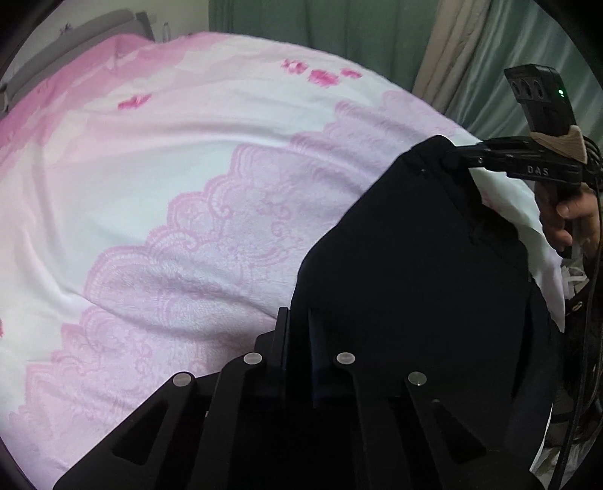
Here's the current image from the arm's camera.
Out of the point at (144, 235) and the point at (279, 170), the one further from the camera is the point at (279, 170).
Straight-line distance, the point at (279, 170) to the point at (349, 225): 6.8 cm.
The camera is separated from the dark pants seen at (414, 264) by 15.1 cm.
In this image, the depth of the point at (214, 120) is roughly 18.3 cm.
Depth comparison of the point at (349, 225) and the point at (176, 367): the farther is the point at (349, 225).
